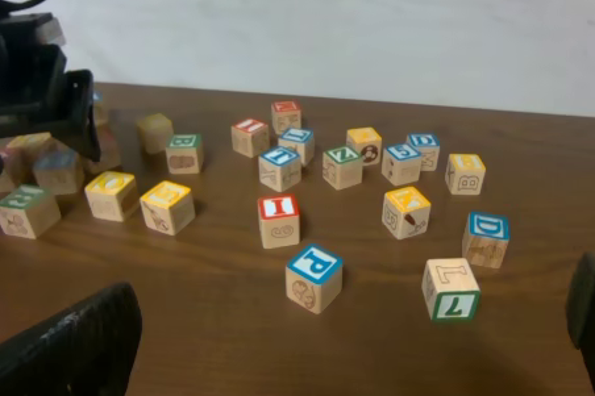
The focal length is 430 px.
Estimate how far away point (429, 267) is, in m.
0.30
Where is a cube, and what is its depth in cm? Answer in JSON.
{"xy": [316, 267], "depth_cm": 29.1}
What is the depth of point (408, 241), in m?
0.37
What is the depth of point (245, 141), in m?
0.46
